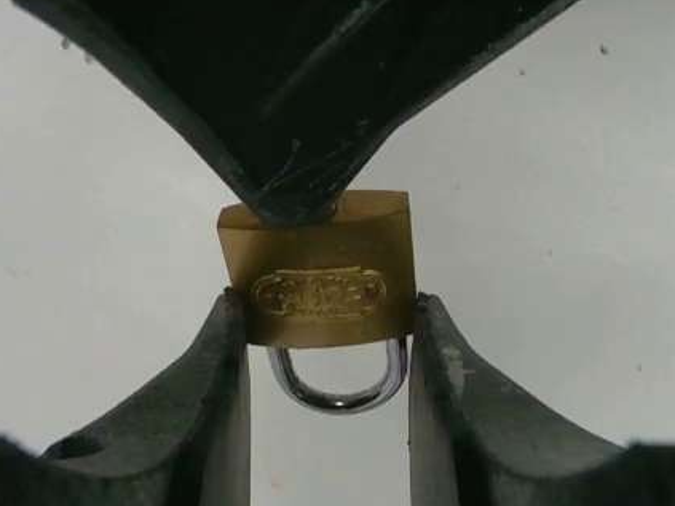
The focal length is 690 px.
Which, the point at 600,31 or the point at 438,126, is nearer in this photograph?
the point at 600,31

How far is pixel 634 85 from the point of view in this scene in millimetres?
309

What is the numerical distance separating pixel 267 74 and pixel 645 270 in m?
0.28

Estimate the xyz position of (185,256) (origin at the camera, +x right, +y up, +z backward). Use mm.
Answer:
(-97, -2, -446)

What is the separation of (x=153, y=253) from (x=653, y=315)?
0.30 m

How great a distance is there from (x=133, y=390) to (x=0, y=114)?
22.6 centimetres

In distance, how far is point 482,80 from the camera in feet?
1.12

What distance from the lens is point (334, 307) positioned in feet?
0.46

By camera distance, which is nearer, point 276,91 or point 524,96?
point 276,91

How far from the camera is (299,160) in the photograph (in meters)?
0.10

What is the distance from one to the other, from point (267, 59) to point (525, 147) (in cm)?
27.2

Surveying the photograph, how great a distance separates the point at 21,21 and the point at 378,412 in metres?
0.49

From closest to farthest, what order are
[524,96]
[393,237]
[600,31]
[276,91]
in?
[276,91]
[393,237]
[600,31]
[524,96]

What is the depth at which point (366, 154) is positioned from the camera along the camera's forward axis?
0.11 metres

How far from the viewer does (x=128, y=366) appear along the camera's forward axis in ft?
1.59

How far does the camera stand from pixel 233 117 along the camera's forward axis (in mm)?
92

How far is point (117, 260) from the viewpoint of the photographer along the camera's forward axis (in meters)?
0.47

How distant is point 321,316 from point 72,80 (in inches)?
15.96

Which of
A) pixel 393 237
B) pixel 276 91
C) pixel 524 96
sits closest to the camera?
pixel 276 91

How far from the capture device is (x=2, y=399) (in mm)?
554

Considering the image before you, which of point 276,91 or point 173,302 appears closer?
point 276,91

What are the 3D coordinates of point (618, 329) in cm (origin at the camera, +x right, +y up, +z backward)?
(13.5, -3.7, -33.0)

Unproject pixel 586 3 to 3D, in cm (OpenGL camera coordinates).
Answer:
(11.6, 11.6, -31.3)
